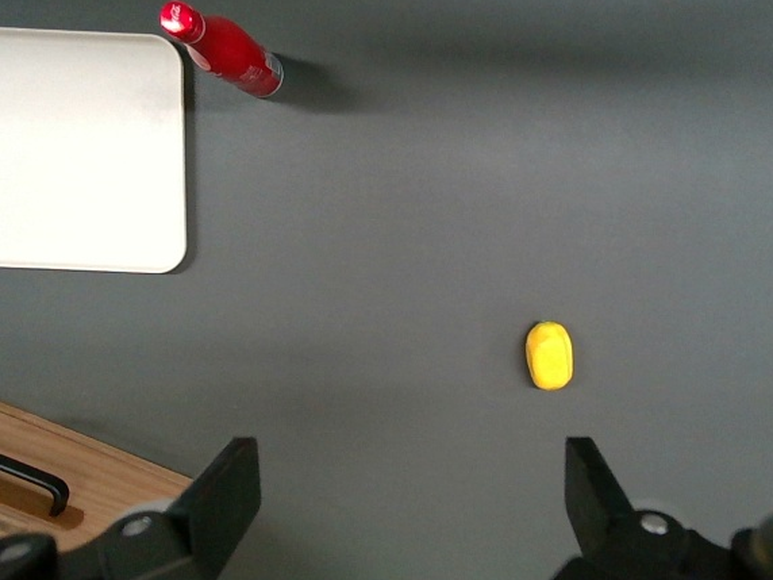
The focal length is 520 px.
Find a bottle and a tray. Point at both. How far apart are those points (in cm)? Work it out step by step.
Bottle: at (223, 50), depth ≈ 45.3 cm
Tray: at (81, 146), depth ≈ 59.1 cm
Offset across the image ≈ 22.6 cm
Depth offset = 59.1 − 45.3 = 13.8 cm
Straight-line distance = √(offset across the image² + depth offset²) = √(22.6² + 13.8²) = 26.5 cm
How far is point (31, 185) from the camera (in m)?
0.596
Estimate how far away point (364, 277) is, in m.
0.611
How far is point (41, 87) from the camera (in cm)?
58.2
